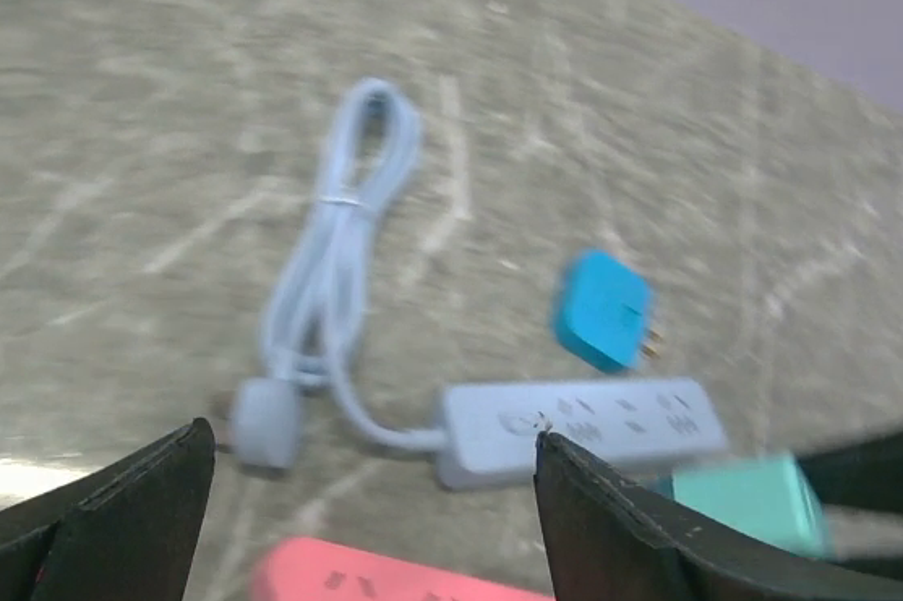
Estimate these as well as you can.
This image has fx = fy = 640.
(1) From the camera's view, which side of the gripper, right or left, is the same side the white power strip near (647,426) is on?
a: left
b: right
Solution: b
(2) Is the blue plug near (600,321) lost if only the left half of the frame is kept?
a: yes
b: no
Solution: a
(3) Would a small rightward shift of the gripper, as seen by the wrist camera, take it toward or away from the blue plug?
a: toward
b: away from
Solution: a
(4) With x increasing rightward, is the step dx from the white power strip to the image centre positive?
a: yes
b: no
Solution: b
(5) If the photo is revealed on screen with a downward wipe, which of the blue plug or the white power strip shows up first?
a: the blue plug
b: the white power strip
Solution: a
